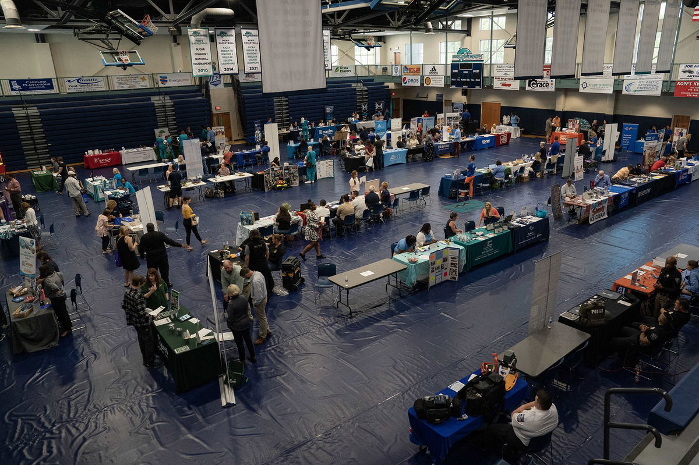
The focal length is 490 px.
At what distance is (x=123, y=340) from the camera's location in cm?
870

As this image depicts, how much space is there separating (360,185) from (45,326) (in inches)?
475

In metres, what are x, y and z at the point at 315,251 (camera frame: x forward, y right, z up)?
(12.61, -0.88, -0.50)

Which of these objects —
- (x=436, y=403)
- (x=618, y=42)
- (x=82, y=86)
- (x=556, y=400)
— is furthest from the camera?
(x=82, y=86)

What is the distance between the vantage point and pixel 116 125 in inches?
1025

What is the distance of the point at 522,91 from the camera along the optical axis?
99.0ft

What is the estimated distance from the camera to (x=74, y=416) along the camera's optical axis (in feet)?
22.6

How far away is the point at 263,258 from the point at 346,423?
3964mm

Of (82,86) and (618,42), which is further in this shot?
(82,86)

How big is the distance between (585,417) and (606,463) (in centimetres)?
412

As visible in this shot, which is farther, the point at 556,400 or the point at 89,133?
the point at 89,133

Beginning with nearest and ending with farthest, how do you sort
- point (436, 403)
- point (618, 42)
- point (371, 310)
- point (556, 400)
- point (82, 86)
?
point (436, 403), point (556, 400), point (371, 310), point (618, 42), point (82, 86)

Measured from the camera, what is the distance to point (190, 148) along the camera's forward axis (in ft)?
61.3

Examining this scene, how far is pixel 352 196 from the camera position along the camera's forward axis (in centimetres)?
1426

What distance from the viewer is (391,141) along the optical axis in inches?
1032

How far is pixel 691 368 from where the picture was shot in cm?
761

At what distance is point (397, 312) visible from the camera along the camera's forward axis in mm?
9484

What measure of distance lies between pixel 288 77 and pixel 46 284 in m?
5.40

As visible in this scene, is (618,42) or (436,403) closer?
(436,403)

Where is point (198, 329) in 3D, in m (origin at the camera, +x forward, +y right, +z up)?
(7.73, -2.39, -1.54)

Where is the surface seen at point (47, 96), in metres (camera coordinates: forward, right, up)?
(24.36, -15.11, 6.82)

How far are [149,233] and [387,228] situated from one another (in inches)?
264

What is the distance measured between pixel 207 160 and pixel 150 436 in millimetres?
16519
